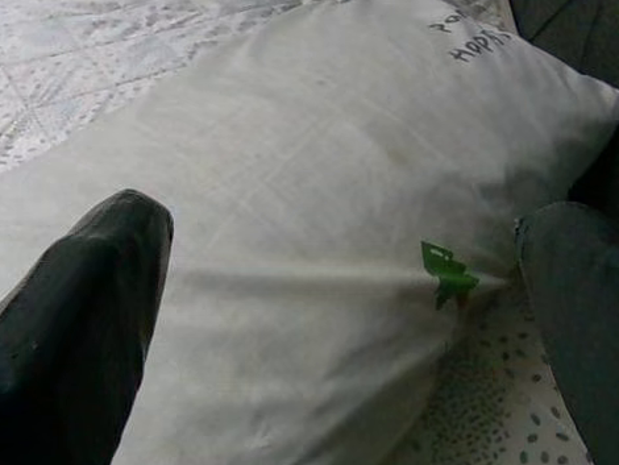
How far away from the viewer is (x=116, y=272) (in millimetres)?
73

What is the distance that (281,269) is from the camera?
296 millimetres

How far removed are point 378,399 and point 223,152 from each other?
0.591 ft

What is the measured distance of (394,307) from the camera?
0.308 meters

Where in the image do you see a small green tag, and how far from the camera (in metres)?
[447, 273], 0.336 metres

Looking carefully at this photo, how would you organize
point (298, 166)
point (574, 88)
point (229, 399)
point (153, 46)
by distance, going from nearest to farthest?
1. point (229, 399)
2. point (298, 166)
3. point (574, 88)
4. point (153, 46)

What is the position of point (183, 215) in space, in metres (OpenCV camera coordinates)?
(-0.074, -0.010, 0.314)

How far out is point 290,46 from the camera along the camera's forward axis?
46.2 centimetres

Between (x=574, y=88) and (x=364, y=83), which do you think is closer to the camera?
(x=364, y=83)

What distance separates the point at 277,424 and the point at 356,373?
0.051 m

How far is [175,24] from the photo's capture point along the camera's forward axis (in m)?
0.754

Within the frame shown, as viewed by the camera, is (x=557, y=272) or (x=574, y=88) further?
(x=574, y=88)

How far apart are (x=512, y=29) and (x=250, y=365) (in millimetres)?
715

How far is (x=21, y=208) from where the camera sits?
0.334m

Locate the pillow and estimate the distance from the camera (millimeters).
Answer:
[316, 192], 329 millimeters

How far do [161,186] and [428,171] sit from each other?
0.566ft

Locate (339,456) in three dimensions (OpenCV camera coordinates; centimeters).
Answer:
(1.5, 11.4, 28.0)

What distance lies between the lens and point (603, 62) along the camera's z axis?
536mm

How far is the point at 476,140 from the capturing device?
1.259ft
